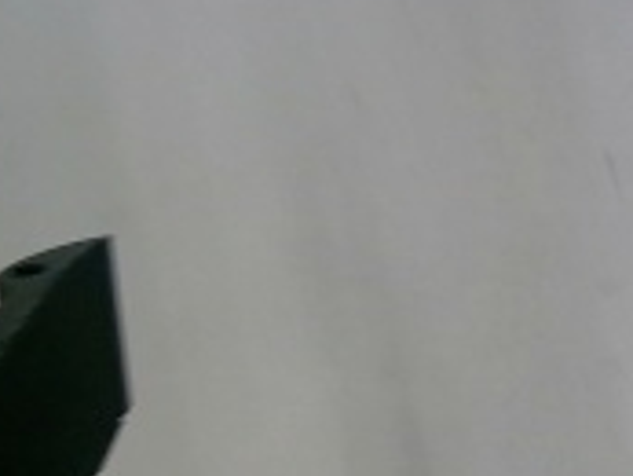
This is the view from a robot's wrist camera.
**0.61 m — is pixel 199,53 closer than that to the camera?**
yes

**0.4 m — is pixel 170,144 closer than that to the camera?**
yes

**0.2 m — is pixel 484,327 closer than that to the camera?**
no

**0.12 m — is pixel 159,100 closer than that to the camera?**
no

